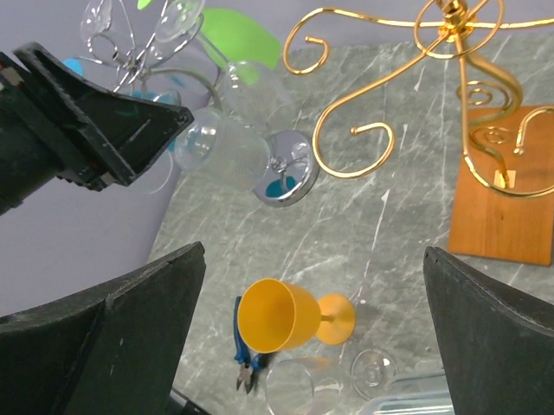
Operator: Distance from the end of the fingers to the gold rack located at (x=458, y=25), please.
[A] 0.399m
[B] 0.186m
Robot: B
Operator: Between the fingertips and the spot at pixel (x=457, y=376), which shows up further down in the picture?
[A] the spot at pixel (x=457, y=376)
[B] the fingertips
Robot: A
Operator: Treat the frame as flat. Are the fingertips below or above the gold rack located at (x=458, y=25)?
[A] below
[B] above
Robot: A
